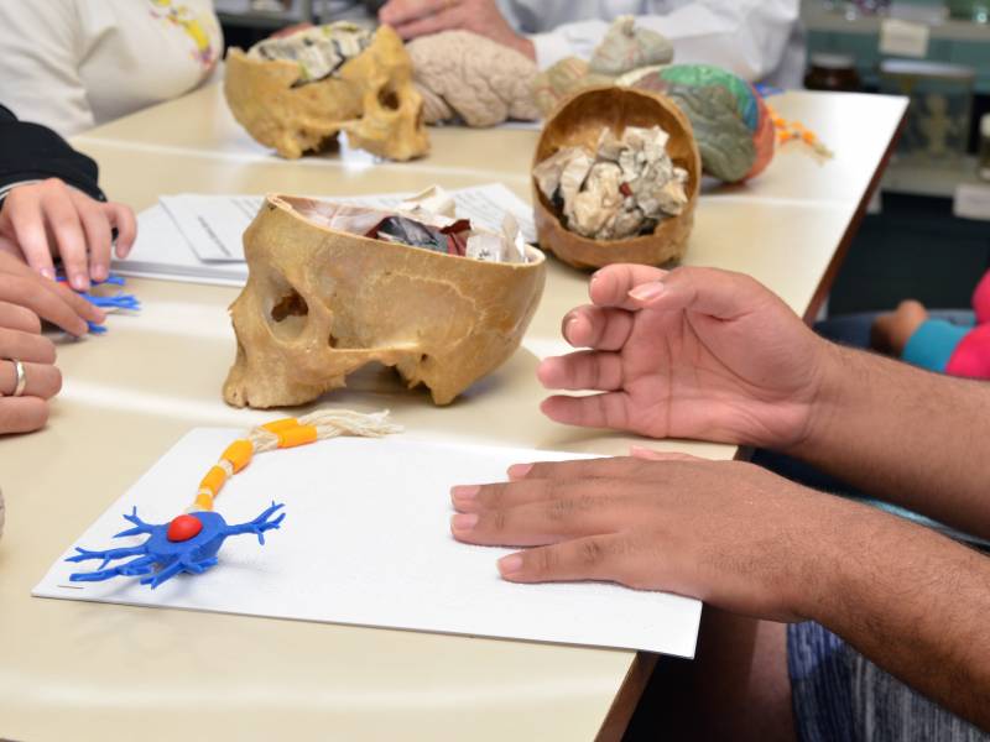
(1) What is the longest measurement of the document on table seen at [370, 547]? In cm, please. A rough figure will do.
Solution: 28 cm
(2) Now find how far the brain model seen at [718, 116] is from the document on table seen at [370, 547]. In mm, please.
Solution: 603 mm
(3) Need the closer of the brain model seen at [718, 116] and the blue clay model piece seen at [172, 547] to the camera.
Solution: The blue clay model piece
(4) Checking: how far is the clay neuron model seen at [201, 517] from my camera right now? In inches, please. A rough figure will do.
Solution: 35 in
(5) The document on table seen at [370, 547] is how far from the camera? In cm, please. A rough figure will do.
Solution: 89 cm
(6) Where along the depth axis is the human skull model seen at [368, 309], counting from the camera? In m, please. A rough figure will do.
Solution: 1.01 m
